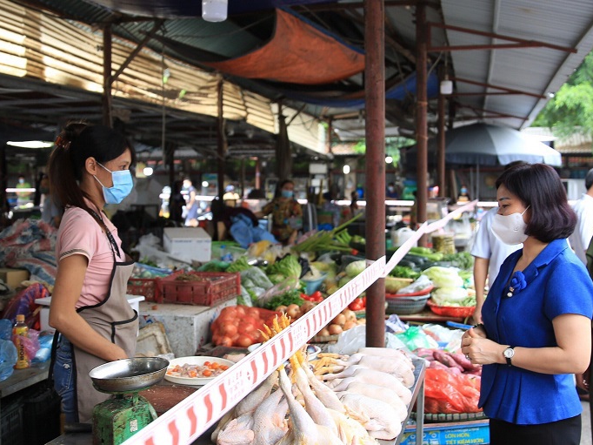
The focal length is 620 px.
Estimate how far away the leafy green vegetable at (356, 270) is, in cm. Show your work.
Edge pixels: (345, 274), (366, 260)
True size ≈ 27.6 cm
Apparent size = √((366 − 345)² + (274 − 260)²) = 25 px
Distance = focal length × true size ÷ apparent size = 620 × 27.6 ÷ 25 = 684.5 cm
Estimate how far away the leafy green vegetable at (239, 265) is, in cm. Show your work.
Edge pixels: (225, 271), (247, 259)
True size ≈ 27.8 cm
Apparent size = √((247 − 225)² + (271 − 259)²) = 25 px
Distance = focal length × true size ÷ apparent size = 620 × 27.8 ÷ 25 = 689.4 cm
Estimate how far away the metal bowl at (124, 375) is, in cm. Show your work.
Edge pixels: (90, 379), (168, 364)
True size ≈ 26.7 cm
Apparent size = √((168 − 90)² + (379 − 364)²) = 79 px
Distance = focal length × true size ÷ apparent size = 620 × 26.7 ÷ 79 = 209.5 cm
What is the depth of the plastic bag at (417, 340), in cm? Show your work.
Edge pixels: (395, 335), (438, 347)
True size ≈ 38.1 cm
Apparent size = √((438 − 395)² + (347 − 335)²) = 45 px
Distance = focal length × true size ÷ apparent size = 620 × 38.1 ÷ 45 = 524.9 cm
